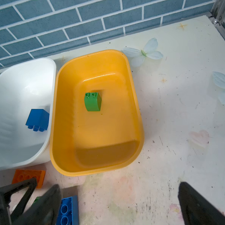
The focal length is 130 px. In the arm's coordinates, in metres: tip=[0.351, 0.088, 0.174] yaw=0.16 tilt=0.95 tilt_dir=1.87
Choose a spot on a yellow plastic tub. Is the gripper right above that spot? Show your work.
Yellow plastic tub: pixel (110, 155)
Spot straight below the gripper: (134, 187)
Error right in the picture ≈ -0.043 m
Error up in the picture ≈ 0.055 m
Picture right, in the arm's axes = (cos(yaw), sin(yaw)) = (cos(0.16), sin(0.16)) = (0.987, 0.159)
Picture up, in the arm's axes = (-sin(yaw), cos(yaw)) = (-0.159, 0.987)
Move = error right · picture right + error up · picture up = -0.043 · (0.987, 0.159) + 0.055 · (-0.159, 0.987) = (-0.051, 0.047) m
Target = tip + move = (0.351, 0.088) + (-0.051, 0.047) = (0.300, 0.135) m
Distance to move = √((-0.051)² + 0.047²) = 0.069 m
Lined up (within 0.02 m)? 0.069 ≥ 0.02, so no
